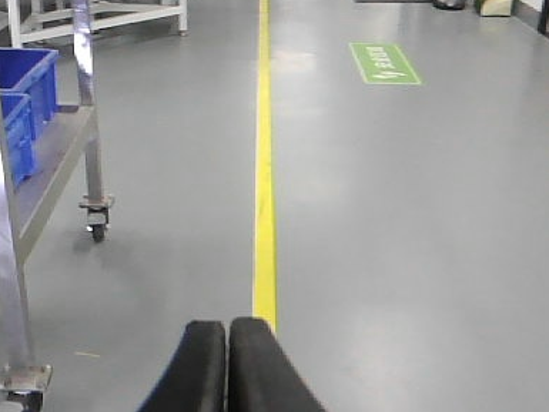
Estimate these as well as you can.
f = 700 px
pixel <341, 273> or pixel <525, 147> in front ... pixel <341, 273>
pixel <514, 207> or pixel <522, 100> in front ... pixel <514, 207>
pixel <541, 197> or pixel <248, 280> in front ... pixel <248, 280>
depth reading for pixel <362, 230> (metres) ... 2.11
Distance (pixel <341, 273>, pixel <541, 197>) (metres) ... 0.87
